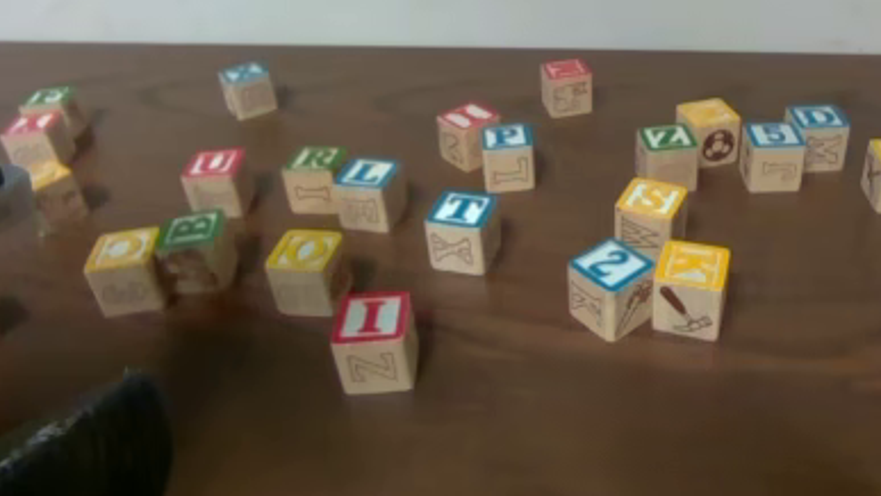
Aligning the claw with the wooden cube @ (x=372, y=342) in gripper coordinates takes 7 cm left and 12 cm down.
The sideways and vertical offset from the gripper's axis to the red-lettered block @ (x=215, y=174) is 18 cm left and 10 cm down.
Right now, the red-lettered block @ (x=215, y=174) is 37 cm from the gripper tips.
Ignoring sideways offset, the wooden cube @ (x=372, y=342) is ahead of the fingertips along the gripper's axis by 17 cm.
